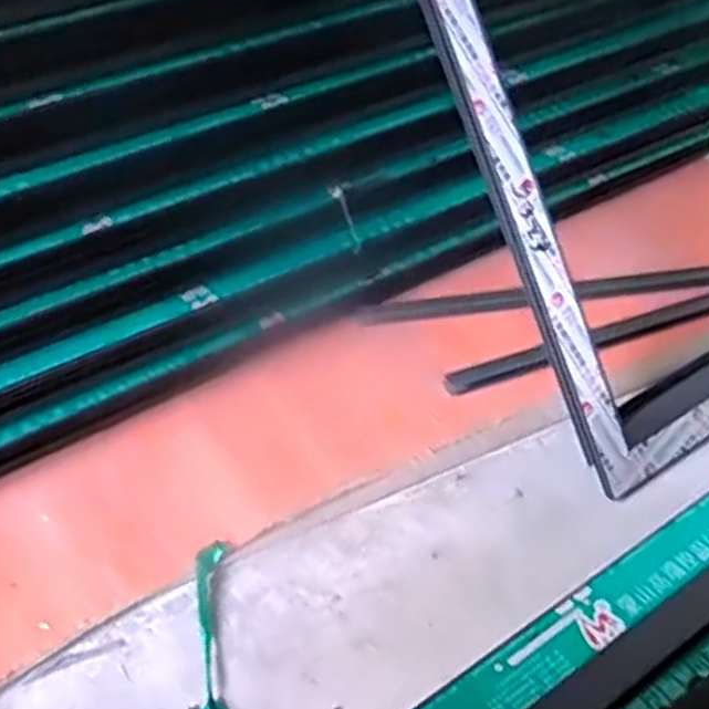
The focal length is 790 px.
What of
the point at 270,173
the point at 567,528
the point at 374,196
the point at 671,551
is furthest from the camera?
the point at 374,196

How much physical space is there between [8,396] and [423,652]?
49.7 centimetres

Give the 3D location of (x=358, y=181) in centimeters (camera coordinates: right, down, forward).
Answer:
(0.6, -20.9, 96.0)

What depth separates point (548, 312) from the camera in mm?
768

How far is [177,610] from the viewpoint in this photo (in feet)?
2.461

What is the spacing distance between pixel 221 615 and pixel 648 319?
2.076ft

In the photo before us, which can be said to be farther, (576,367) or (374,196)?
(374,196)

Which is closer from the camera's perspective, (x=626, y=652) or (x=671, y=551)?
(x=626, y=652)

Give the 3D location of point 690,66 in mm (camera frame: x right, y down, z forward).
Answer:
(501, -427, 1174)

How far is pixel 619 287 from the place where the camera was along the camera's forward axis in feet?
3.403

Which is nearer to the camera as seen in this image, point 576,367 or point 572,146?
point 576,367

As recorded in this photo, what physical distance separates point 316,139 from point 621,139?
0.522 metres

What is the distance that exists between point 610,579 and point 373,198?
22.27 inches

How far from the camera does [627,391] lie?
0.916m

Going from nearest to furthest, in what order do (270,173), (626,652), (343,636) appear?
(626,652) → (343,636) → (270,173)

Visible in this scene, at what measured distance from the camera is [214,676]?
27.30 inches

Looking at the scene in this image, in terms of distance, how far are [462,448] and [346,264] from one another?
0.274m

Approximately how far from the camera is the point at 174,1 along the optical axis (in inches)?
28.96

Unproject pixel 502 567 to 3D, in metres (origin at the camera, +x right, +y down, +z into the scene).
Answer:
(0.144, 0.207, 0.764)

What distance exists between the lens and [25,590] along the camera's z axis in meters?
0.764

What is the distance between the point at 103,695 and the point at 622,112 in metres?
0.997

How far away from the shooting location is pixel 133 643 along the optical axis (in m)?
0.727

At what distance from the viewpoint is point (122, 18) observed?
718mm
